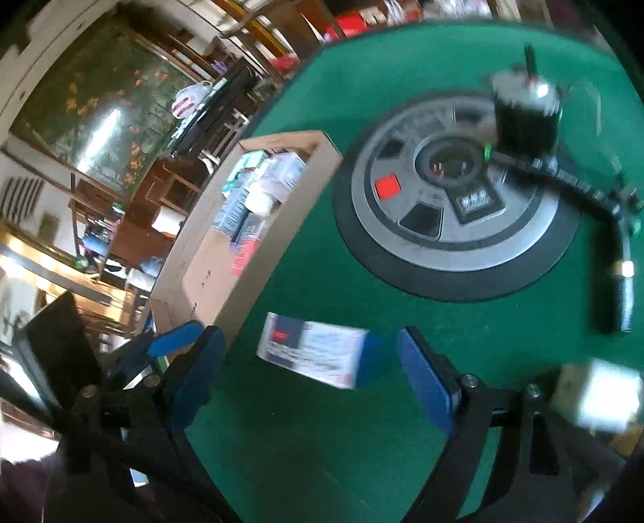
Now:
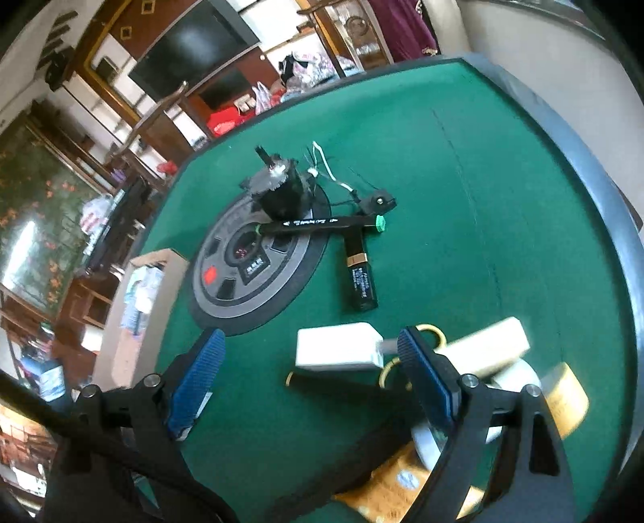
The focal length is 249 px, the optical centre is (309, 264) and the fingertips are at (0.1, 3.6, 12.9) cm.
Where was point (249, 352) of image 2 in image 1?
[457, 338]
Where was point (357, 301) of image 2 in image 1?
[614, 325]
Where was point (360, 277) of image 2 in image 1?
[627, 296]
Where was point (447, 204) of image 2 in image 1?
out of view
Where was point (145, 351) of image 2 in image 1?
[251, 276]
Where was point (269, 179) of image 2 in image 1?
[533, 94]
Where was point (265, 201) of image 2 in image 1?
[512, 117]
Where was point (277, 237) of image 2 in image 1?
[511, 174]
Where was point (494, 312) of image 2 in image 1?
out of view
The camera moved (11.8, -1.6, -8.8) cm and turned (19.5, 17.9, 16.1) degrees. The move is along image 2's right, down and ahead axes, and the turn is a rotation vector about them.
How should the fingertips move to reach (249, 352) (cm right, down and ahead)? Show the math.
Match in image 1: (457, 338)
Lens distortion: too large to triangulate
Depth: about 21.9 cm
Right of the camera: about -5.6 cm
Down from the camera: about 8.2 cm
Offset = (right, down, depth) - fingertips = (-5.6, 8.2, 21.9) - (0.1, 3.6, 12.9) = (-5.7, 4.6, 9.0) cm
Would closing now pinch that exact spot? no
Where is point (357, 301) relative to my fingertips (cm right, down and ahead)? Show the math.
Match in image 1: (614, 325)
Lens distortion: too large to triangulate
Depth: about 17.8 cm
Right of the camera = (x - centre x) * depth / focal length = (357 - 309) * 17.8 / 249 = 3.4 cm
Down from the camera = (y - centre y) * depth / focal length = (301 - 264) * 17.8 / 249 = 2.6 cm
Offset = (right, down, depth) - fingertips = (3.4, 2.6, 17.8) - (0.1, 3.6, 12.9) = (3.3, -1.0, 4.9) cm
Would closing now pinch that exact spot? no
